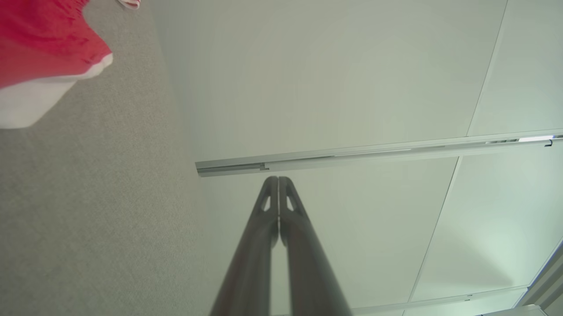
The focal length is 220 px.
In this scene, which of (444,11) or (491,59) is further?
(491,59)

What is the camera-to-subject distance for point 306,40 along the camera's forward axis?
1.998 feet

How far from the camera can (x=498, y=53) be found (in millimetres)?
678

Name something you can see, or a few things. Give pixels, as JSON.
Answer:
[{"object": "garment", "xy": [44, 48]}]

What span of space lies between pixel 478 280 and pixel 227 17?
1912 mm

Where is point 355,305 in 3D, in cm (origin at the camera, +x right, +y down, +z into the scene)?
(42.7, 80.0, 123.4)

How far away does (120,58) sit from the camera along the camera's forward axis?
22.1 cm

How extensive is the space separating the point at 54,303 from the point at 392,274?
136.5cm

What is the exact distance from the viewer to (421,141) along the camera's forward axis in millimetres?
810

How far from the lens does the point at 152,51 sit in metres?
0.29

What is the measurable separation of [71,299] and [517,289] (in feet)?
7.65

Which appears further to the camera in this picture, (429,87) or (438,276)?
(438,276)

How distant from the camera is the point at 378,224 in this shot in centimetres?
98.6

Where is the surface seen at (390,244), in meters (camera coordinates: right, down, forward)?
(0.538, 0.379, 1.056)

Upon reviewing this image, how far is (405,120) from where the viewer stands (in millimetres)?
764

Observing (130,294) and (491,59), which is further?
(491,59)

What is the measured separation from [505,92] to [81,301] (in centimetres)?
121.0

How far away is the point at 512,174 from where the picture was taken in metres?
0.93
